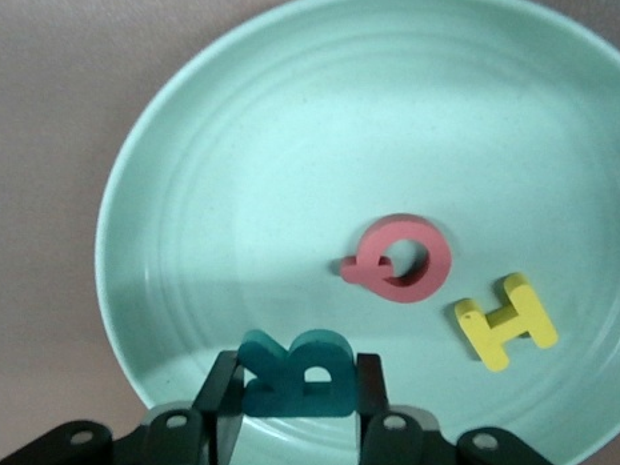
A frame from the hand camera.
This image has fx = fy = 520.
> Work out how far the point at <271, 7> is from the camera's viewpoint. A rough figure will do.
approximately 160 millimeters
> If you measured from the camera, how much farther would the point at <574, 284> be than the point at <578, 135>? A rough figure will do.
approximately 26 millimeters
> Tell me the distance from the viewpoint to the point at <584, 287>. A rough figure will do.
approximately 189 millimeters
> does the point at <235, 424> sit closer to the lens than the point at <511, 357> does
yes
